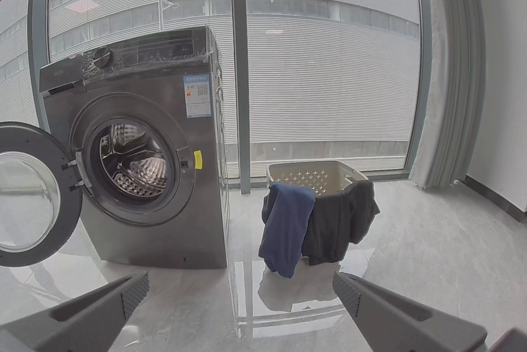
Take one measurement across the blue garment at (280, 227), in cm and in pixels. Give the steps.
True span ≈ 13.9 cm
Endpoints: (265, 224), (305, 234)
Span in the image = √((305 - 265)² + (234 - 224)²) = 41 px
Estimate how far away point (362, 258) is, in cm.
74.6
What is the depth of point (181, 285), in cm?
69.7
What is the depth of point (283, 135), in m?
1.341
